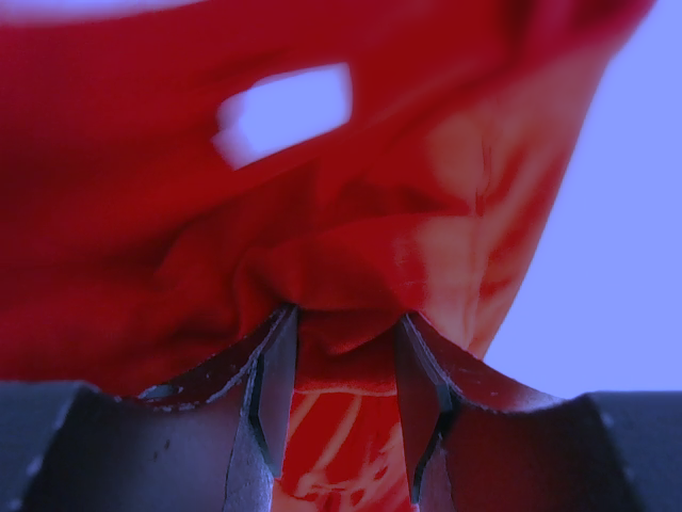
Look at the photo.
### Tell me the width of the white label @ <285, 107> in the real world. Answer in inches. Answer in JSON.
{"estimate_in": 0.9}

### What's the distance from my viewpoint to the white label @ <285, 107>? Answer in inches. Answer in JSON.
{"estimate_in": 5.3}

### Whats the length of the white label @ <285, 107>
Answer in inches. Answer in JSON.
{"estimate_in": 1.9}

